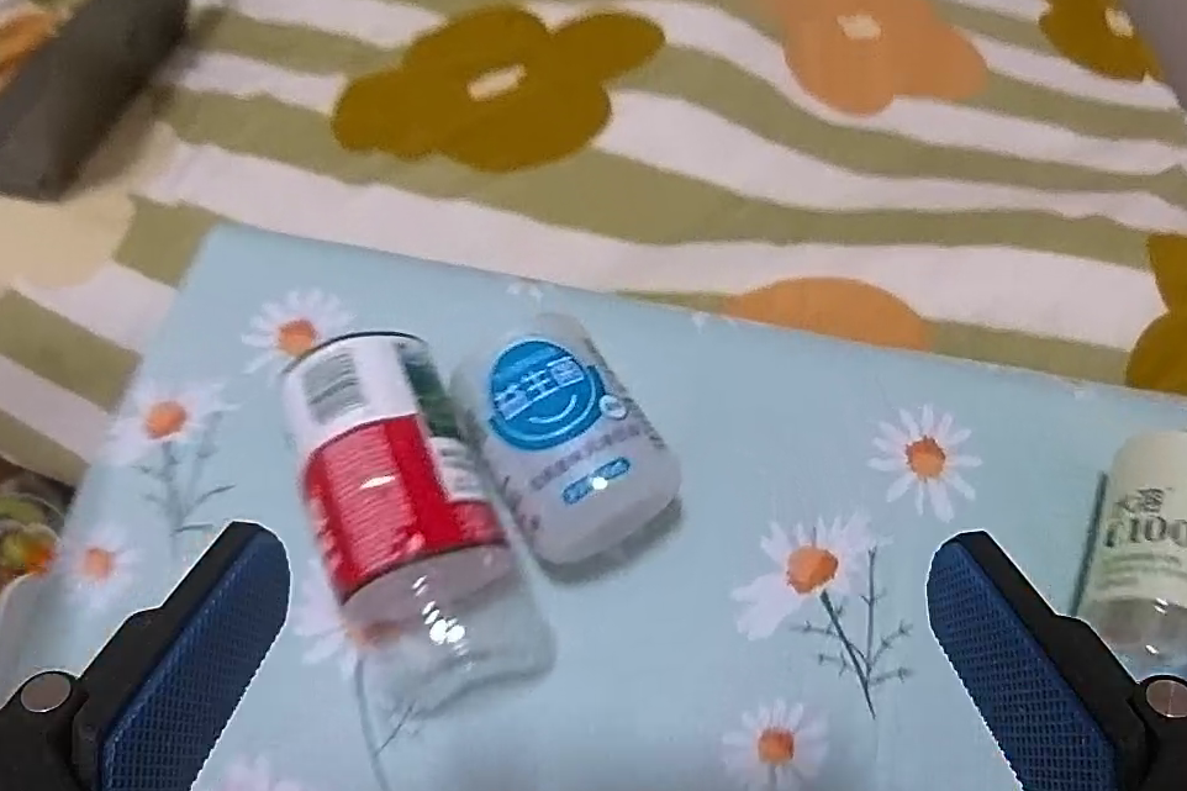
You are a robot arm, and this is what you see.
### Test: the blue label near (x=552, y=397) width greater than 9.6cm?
nope

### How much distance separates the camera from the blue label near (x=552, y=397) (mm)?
258mm

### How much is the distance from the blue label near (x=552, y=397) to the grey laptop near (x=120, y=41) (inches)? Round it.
25in

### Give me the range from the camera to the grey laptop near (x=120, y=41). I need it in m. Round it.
0.60m

